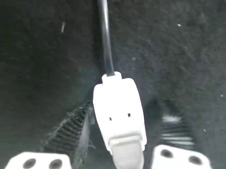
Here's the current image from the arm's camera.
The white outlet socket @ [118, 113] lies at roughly 9.6 centimetres from the camera.
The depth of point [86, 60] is 10.5 centimetres.
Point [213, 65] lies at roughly 10.7 centimetres from the camera.
